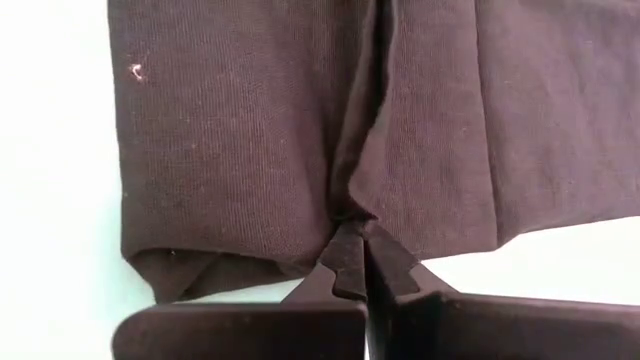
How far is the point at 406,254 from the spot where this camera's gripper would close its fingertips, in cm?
3.1

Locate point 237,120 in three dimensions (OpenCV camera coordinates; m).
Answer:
(-0.029, -0.020, 0.107)

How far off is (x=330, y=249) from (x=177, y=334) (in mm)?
50

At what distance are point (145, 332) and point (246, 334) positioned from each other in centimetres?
1.1

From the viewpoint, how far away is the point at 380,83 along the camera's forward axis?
0.13 meters

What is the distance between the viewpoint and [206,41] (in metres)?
0.11

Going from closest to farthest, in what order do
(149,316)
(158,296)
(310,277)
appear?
1. (149,316)
2. (310,277)
3. (158,296)

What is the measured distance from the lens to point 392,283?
66mm

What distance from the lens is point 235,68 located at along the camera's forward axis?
109mm

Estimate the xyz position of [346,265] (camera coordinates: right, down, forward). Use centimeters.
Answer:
(0.5, 1.9, 7.3)

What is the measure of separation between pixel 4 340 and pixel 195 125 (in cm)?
8.3

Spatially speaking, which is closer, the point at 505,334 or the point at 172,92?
the point at 505,334

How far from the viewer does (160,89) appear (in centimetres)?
10.1

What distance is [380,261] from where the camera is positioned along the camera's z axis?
0.08 metres

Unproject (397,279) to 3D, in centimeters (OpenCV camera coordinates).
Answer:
(1.5, 2.0, 6.7)

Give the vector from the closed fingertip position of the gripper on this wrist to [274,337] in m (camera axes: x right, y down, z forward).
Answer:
(-0.016, -0.001, -0.074)

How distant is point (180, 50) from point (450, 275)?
0.453 ft

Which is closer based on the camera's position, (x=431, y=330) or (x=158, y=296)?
(x=431, y=330)

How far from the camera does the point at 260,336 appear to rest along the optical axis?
0.117 ft

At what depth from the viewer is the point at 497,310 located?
0.116ft

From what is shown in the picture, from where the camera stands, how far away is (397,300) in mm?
62

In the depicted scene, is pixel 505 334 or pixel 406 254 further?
pixel 406 254

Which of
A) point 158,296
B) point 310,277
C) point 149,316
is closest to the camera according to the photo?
point 149,316
